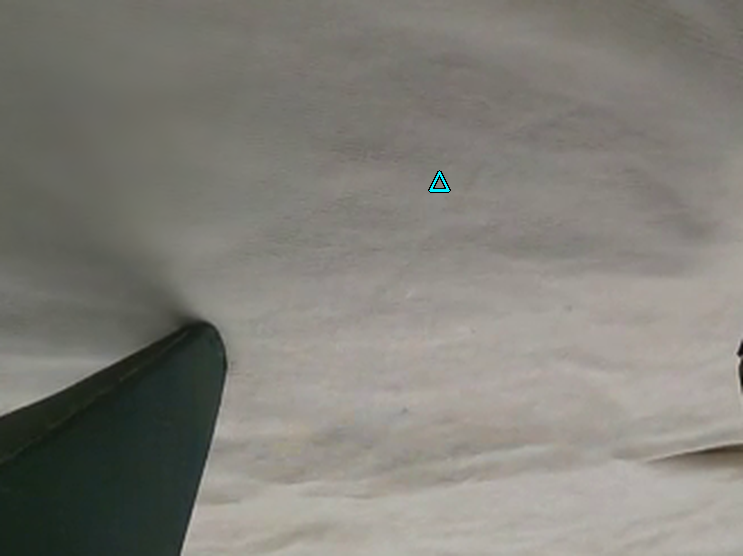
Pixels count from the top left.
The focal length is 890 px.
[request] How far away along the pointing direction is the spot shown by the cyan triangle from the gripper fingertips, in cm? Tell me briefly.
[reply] About 1.6 centimeters along the axis.
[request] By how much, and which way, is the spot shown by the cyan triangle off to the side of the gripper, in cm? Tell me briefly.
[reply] About 0.3 centimeters left, I think.
